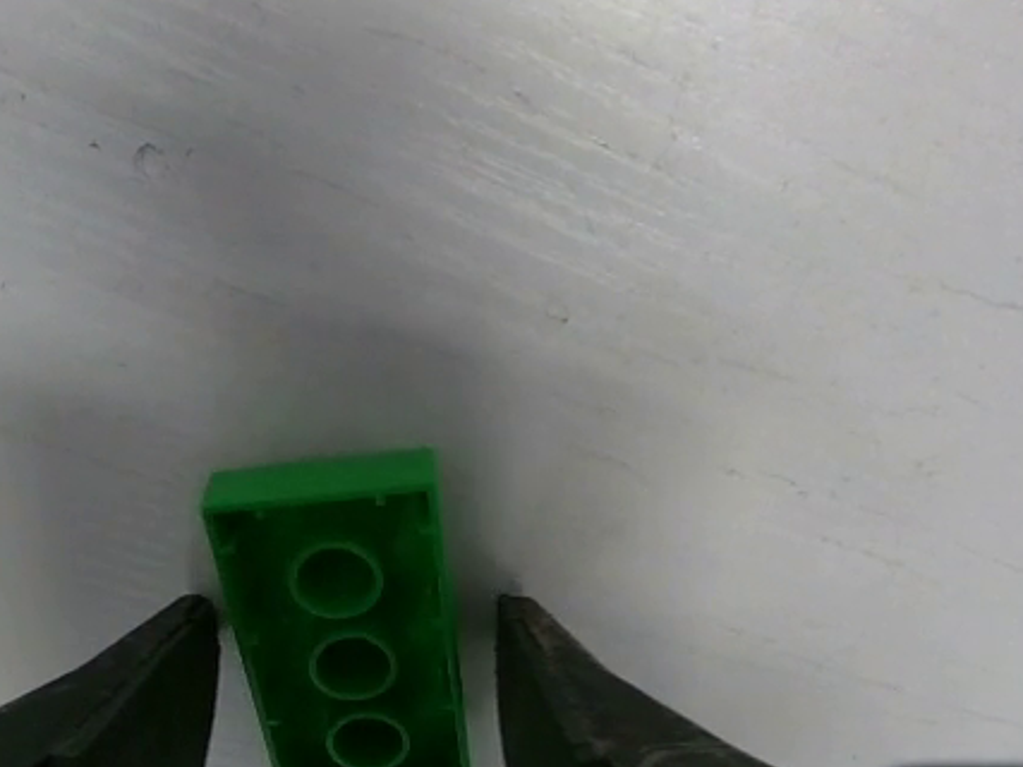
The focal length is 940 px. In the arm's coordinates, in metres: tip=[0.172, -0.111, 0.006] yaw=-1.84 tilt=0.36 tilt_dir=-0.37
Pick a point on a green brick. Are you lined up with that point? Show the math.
Green brick: pixel (341, 665)
Going straight down, the gripper lands at: (353, 615)
Offset right in the image ≈ -0.001 m
Offset up in the image ≈ -0.002 m
Image right, in the arm's axes = (cos(yaw), sin(yaw)) = (cos(-1.84), sin(-1.84)) = (-0.266, -0.964)
Image up, in the arm's axes = (-sin(yaw), cos(yaw)) = (0.964, -0.266)
Move = offset right · image right + offset up · image up = -0.001 · (-0.266, -0.964) + (-0.002) · (0.964, -0.266) = (-0.002, 0.001) m
Target = tip + move = (0.172, -0.111) + (-0.002, 0.001) = (0.170, -0.110) m
Length of the move = √((-0.002)² + 0.001²) = 0.002 m
Lined up (within 0.02 m)? 0.002 < 0.02, so yes
